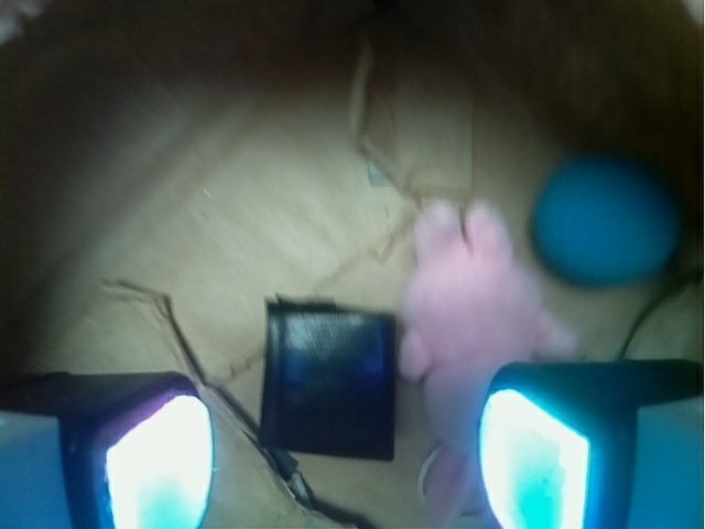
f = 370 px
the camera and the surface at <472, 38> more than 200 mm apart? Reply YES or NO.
NO
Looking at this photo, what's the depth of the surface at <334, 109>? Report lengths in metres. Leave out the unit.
0.128
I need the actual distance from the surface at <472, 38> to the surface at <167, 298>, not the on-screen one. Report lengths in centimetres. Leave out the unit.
14.4
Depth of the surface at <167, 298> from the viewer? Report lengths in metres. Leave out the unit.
0.133
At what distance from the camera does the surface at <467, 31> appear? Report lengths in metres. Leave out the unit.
0.123
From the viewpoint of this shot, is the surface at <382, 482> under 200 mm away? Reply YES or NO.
YES
